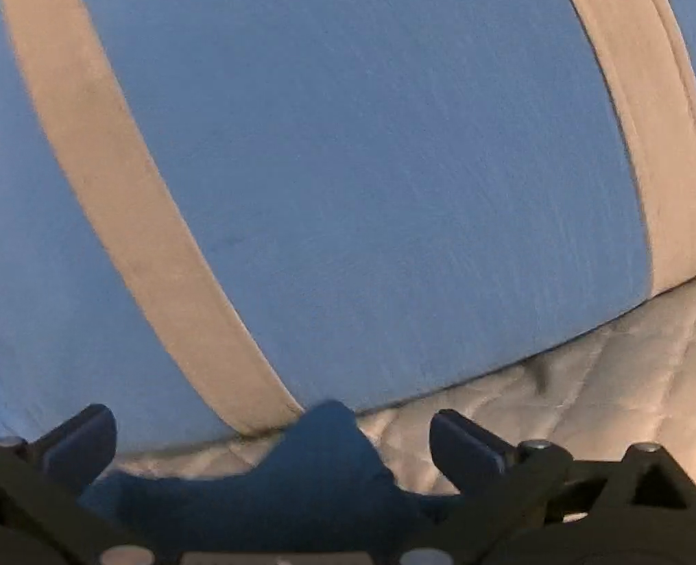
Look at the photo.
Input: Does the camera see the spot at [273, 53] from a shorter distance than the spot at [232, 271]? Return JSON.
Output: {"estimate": true}
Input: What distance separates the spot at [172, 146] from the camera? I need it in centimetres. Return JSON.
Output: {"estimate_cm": 18.1}
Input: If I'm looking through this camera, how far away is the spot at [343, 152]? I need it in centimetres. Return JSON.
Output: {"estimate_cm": 18.0}
